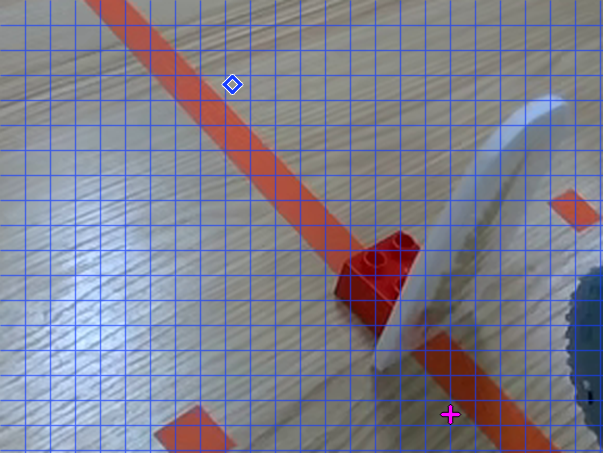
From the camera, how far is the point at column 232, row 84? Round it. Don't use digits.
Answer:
Thirty-nine centimetres.
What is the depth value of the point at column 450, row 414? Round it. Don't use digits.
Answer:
Thirty centimetres.
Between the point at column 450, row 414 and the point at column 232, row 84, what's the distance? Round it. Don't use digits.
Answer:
Nineteen centimetres.
